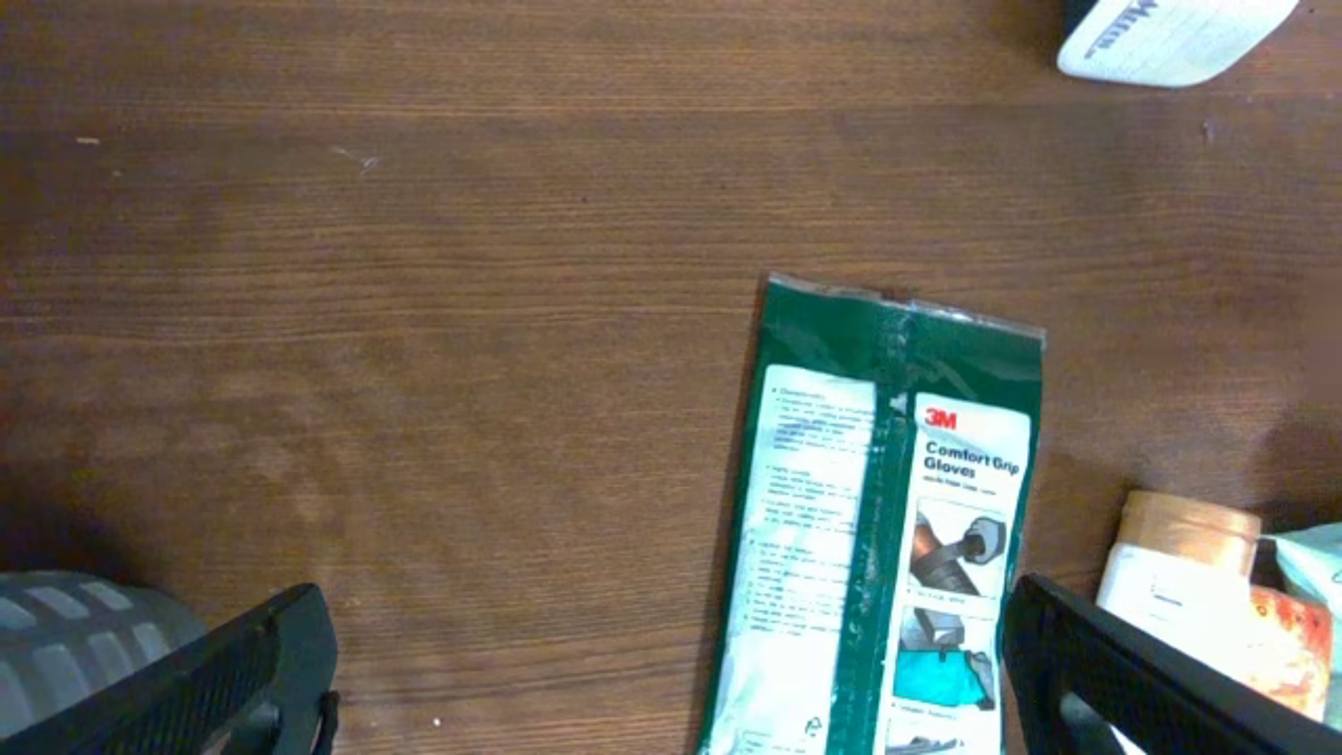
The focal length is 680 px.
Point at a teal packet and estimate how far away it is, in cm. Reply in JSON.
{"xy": [892, 412], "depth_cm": 31.5}
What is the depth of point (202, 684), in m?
0.07
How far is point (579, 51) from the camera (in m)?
0.34
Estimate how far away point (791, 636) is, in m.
0.30
